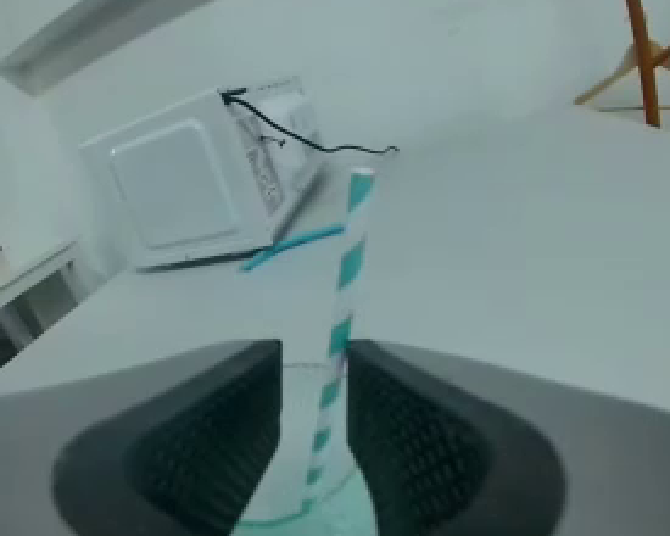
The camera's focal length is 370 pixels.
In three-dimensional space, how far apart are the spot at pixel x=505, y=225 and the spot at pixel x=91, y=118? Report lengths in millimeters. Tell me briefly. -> From the spot at pixel x=505, y=225 to the spot at pixel x=91, y=118 it is 1407 millimeters.
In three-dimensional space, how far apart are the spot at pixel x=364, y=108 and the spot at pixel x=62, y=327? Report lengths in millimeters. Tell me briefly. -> From the spot at pixel x=364, y=108 to the spot at pixel x=62, y=327 it is 889 millimeters.
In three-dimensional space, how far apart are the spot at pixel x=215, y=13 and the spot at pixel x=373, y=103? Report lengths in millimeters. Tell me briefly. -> From the spot at pixel x=215, y=13 to the spot at pixel x=373, y=103 it is 563 millimeters.
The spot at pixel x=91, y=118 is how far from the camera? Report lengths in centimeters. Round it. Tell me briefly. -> The camera is separated from the spot at pixel x=91, y=118 by 112 centimeters.
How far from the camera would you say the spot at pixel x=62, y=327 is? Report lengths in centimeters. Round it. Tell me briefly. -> Seen from the camera, the spot at pixel x=62, y=327 lies at a depth of 51 centimeters.
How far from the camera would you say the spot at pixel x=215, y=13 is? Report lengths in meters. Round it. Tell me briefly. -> Relative to the camera, the spot at pixel x=215, y=13 sits at a depth of 0.88 meters.
